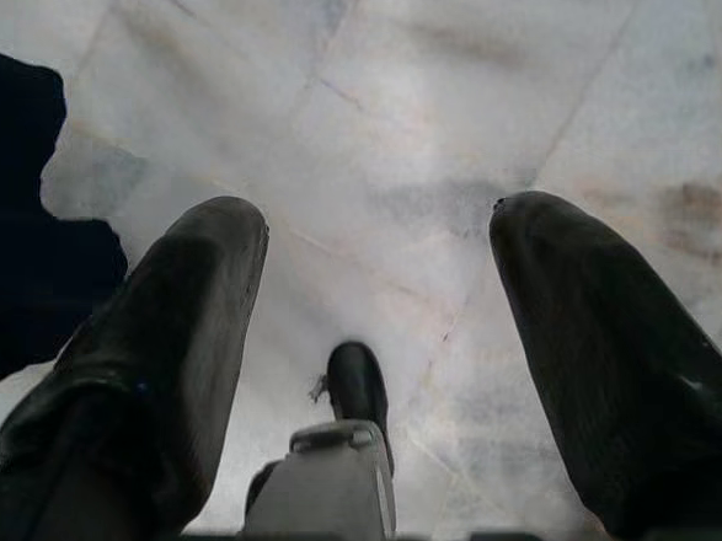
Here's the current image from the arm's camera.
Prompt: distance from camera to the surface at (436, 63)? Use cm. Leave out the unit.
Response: 63.6

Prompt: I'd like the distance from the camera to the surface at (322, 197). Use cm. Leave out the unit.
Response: 63.9

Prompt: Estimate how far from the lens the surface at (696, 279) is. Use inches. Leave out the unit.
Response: 25.4

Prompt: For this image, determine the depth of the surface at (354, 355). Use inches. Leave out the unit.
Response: 24.1

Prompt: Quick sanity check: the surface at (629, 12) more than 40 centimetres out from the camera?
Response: Yes.

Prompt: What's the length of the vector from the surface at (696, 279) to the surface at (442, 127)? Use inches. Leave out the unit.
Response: 15.5

